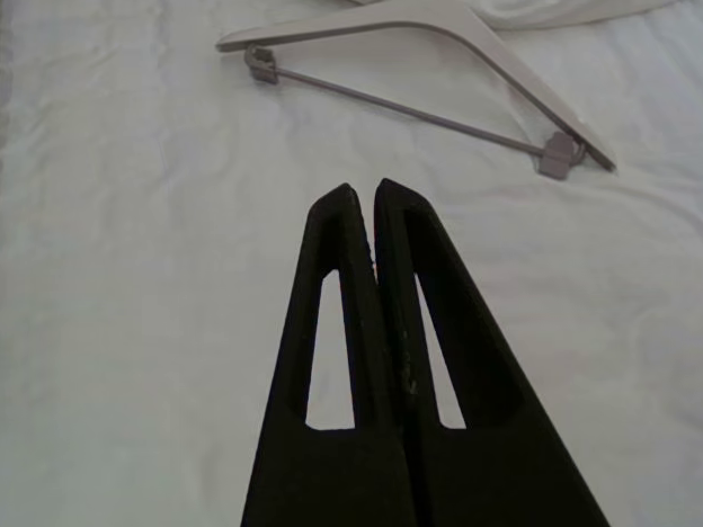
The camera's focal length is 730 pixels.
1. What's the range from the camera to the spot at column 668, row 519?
about 22.7 inches
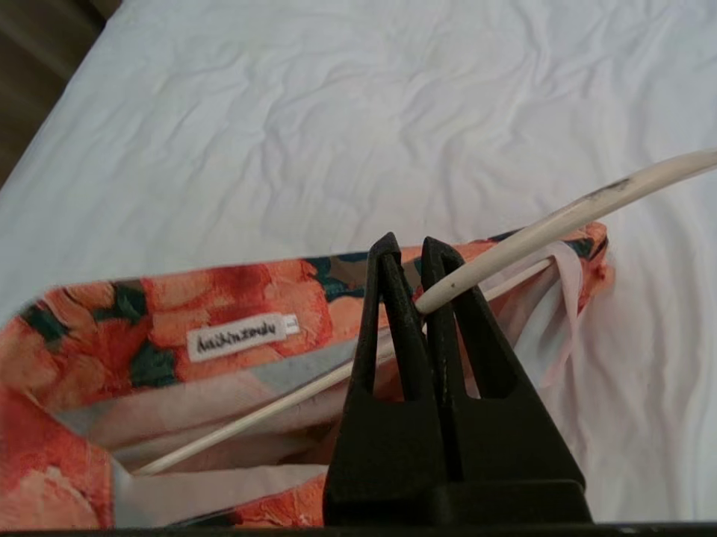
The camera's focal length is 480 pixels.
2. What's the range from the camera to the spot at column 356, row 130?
about 23.2 inches
